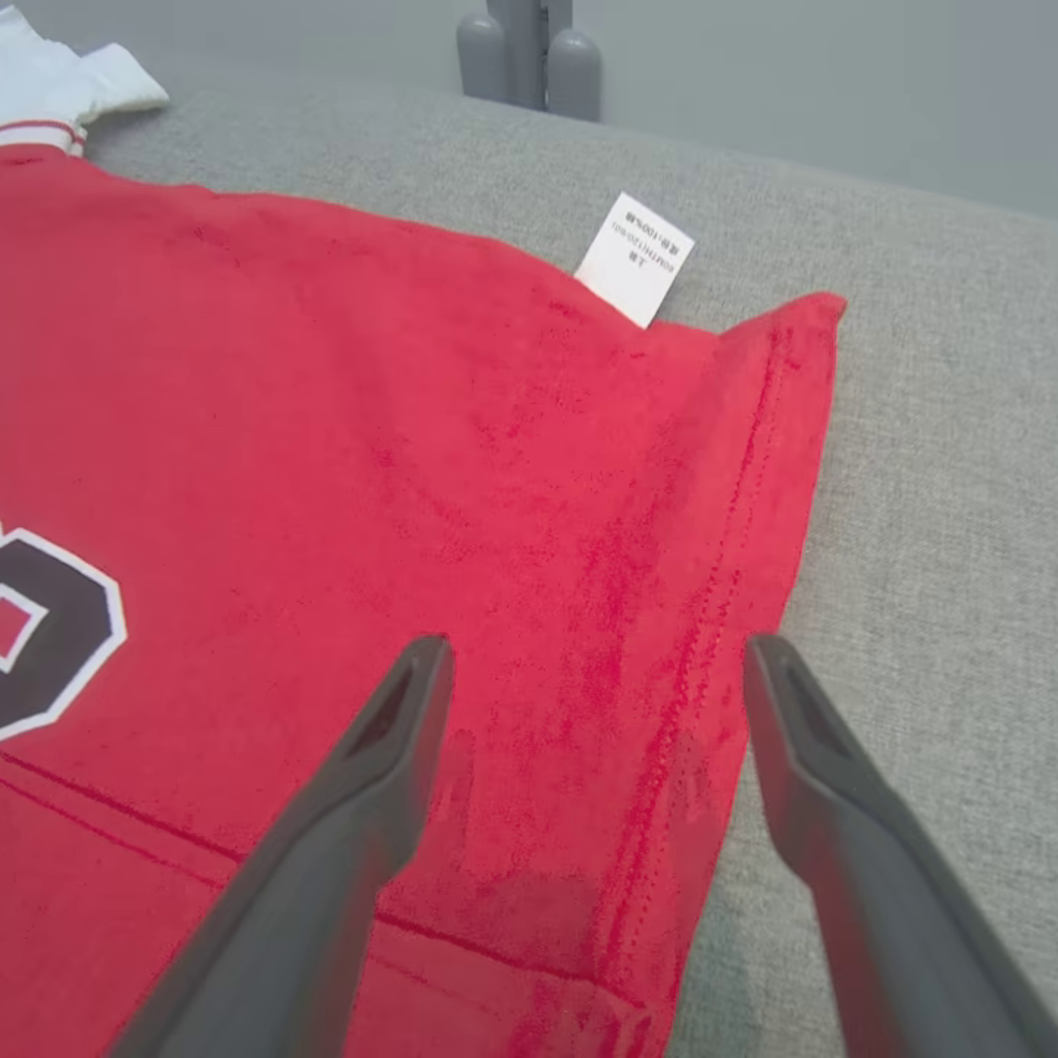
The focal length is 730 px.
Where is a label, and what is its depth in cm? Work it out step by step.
Pixel: (637, 252)
Endpoints: (610, 302), (658, 217)
Size in the image = sqrt((658 - 610)^2 + (302 - 217)^2) = 98 px
Actual size: about 2.8 cm
Depth = focal length * actual size / size in the image = 730 * 2.8 / 98 = 20.9 cm
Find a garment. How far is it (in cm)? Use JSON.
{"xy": [115, 443], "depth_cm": 17.9}
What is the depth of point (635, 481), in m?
0.177
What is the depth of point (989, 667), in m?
0.166
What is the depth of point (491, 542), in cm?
16.9
